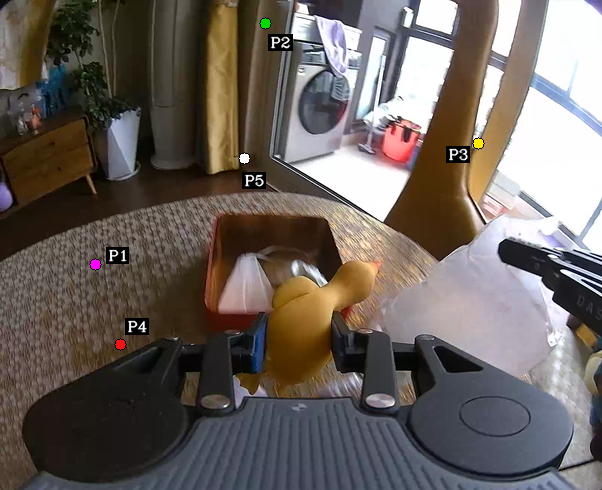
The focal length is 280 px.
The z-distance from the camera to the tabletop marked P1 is 38.2 centimeters.
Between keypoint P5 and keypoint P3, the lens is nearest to keypoint P3.
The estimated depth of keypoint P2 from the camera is 102.7 centimeters.
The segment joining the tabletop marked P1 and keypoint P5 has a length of 128.6 centimeters.
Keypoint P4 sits 30.1 centimeters from the camera.
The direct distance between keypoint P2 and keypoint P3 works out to 108.8 centimeters.
